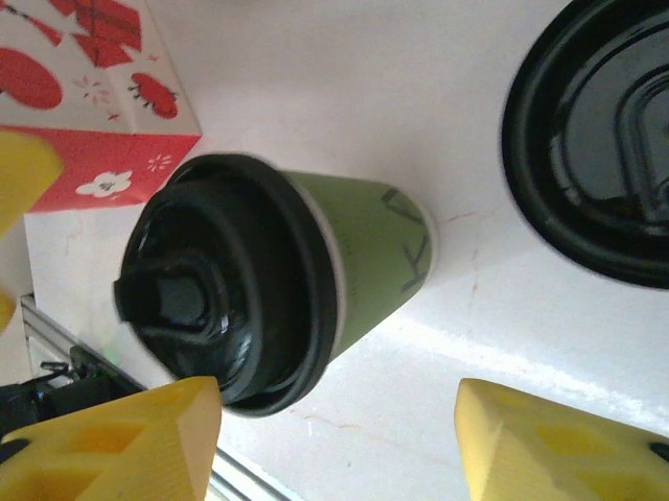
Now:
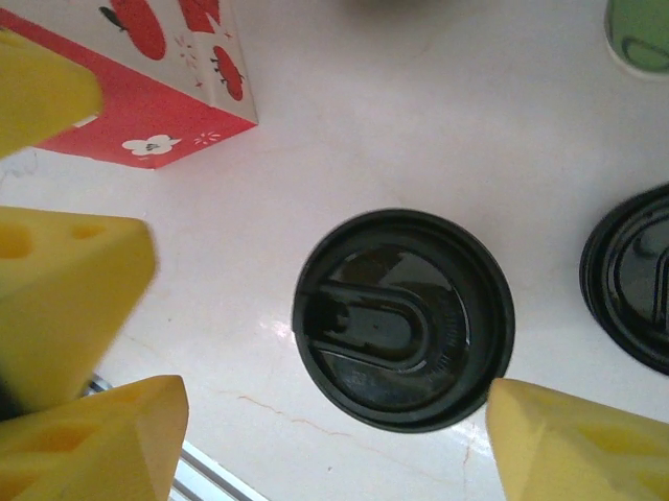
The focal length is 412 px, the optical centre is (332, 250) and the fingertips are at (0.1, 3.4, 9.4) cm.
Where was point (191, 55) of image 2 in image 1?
[101, 92]
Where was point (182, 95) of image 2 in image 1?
[89, 133]
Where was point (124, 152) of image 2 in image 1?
[88, 198]
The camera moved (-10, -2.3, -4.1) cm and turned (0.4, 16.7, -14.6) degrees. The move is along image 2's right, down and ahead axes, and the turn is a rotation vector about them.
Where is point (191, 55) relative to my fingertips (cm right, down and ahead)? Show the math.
Match in image 1: (101, 92)
Lens distortion: small
Corrected for the turn = (101, 92) rotated by (-0.4, -16.7, 14.6) degrees = (-26, -23)
Parallax in x = -26 − 191 = -217 px
Pixels from centre = -26 − 332 = -358 px
Depth = (focal length × move right − pixels from centre × move ahead) / parallax = (412 × (-10) − (-358) × (-4.1)) / (-217) = (-4120 − 1467.8) / (-217) = -5587.8 / (-217) = 25.8 cm
Right of the camera = (x − centre x) × depth / focal length = (191 − 332) × 25.8 / 412 = -8.8 cm
Down from the camera = (y − centre y) × depth / focal length = (55 − 250) × 25.8 / 412 = -12.2 cm
From the fingertips = (right, down, depth) − fingertips = (-8.8, -12.2, 25.8) − (0.1, 3.4, 9.4) = (-8.9, -15.6, 16.4) cm
Would closing now pinch that exact spot? no
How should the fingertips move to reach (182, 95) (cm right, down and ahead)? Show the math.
Match in image 1: (89, 133)
Lens distortion: small
Corrected for the turn = (89, 133) rotated by (-0.4, -16.7, 14.6) degrees = (-58, 18)
Parallax in x = -58 − 182 = -240 px
Pixels from centre = -58 − 332 = -390 px
Depth = (focal length × move right − pixels from centre × move ahead) / parallax = (412 × (-10) − (-390) × (-4.1)) / (-240) = (-4120 − 1599) / (-240) = -5719 / (-240) = 23.8 cm
Right of the camera ≈ -8.7 cm
Down from the camera ≈ -9.1 cm
From the fingertips = (right, down, depth) − fingertips = (-8.7, -9.1, 23.8) − (0.1, 3.4, 9.4) = (-8.8, -12.5, 14.4) cm
Would closing now pinch that exact spot? no
